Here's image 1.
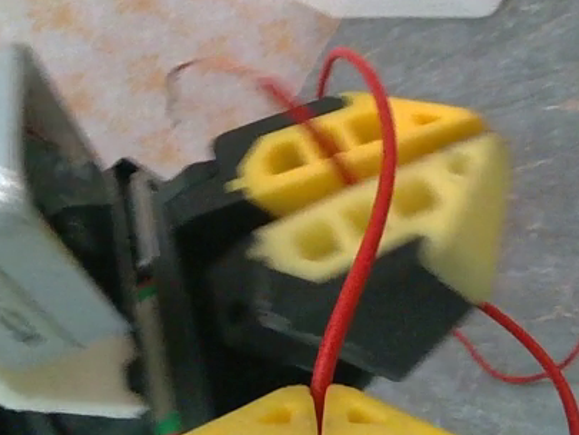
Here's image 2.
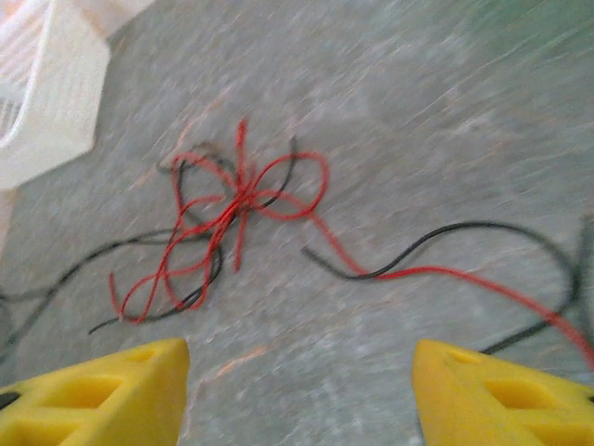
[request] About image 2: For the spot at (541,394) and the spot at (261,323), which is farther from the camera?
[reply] the spot at (261,323)
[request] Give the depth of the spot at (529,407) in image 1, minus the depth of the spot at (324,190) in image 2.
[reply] 4.8 cm
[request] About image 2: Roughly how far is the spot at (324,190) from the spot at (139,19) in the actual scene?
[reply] roughly 48.3 cm
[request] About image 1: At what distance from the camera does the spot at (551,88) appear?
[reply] roughly 43.1 cm
